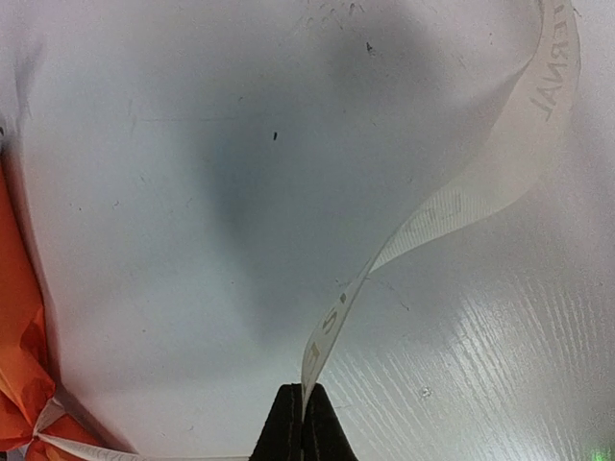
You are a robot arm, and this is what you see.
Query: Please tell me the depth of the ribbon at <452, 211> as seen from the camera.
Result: 4.6 in
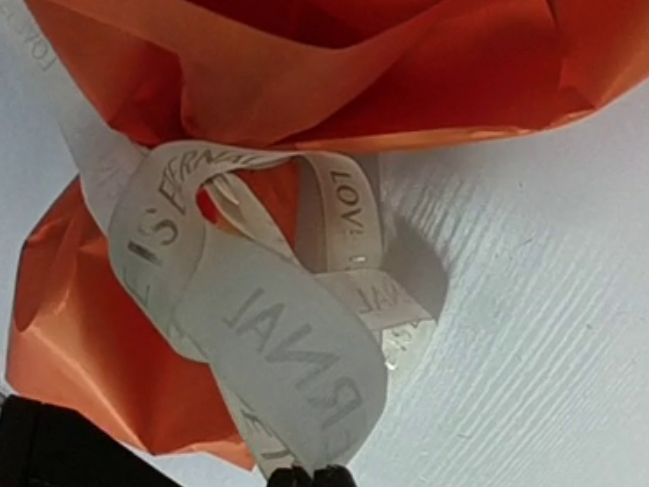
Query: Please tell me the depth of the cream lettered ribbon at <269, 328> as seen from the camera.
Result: 4.3 in
